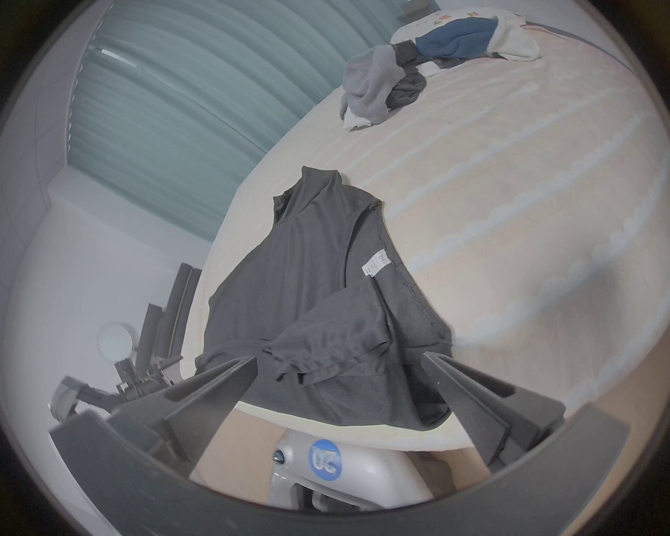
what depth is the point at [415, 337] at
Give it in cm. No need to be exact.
13 cm
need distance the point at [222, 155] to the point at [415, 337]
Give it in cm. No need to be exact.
203 cm
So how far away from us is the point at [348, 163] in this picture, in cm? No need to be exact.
30 cm
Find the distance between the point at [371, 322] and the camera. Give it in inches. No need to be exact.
6 in
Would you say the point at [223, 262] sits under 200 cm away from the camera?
yes
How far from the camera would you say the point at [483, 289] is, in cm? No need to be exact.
11 cm
